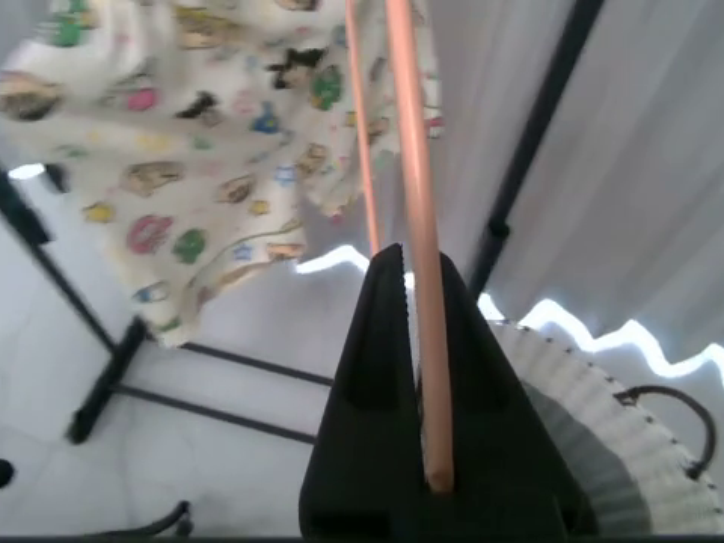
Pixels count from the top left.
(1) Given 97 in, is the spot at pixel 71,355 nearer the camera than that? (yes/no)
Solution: Yes.
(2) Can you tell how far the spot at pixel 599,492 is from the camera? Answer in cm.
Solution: 87.7 cm.
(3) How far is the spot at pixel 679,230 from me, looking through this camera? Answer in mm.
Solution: 1017 mm.
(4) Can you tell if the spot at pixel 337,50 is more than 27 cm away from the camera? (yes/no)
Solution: Yes.
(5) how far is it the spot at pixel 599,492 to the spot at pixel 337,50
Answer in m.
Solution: 0.865 m.
